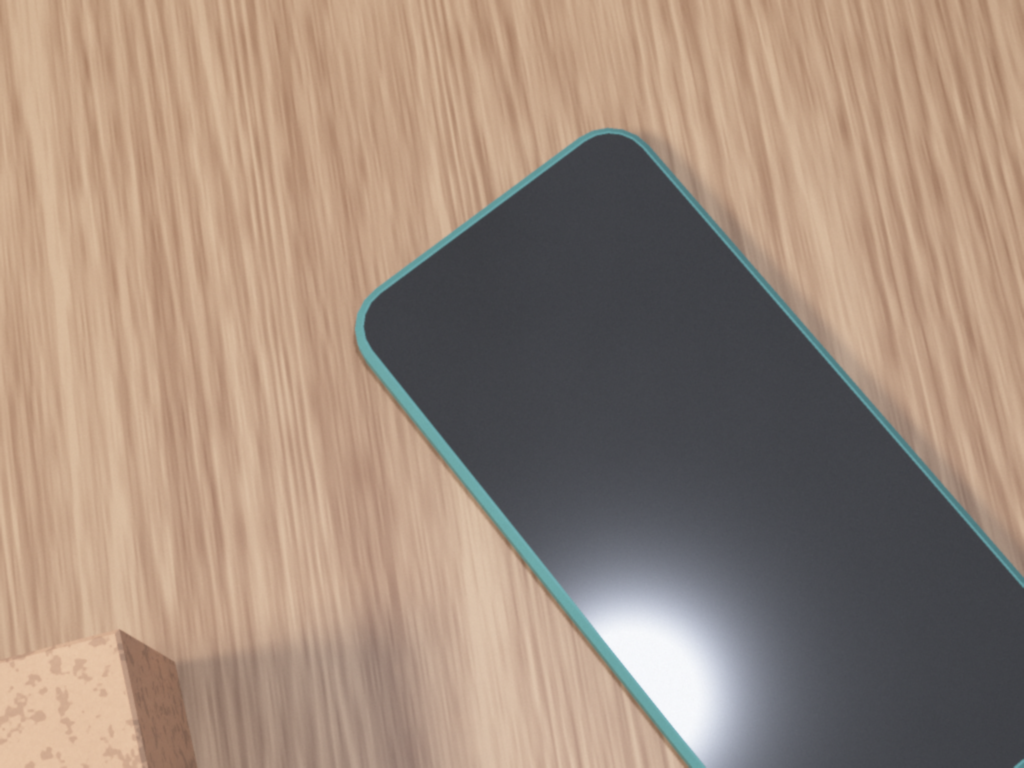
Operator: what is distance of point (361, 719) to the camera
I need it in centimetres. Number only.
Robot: 37.6
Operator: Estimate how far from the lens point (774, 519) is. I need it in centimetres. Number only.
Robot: 37.8
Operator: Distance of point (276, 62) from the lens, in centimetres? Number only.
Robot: 41.4
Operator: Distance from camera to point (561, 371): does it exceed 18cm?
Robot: yes
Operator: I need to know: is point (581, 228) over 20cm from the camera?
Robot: yes
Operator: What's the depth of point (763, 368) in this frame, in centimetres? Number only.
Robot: 38.6
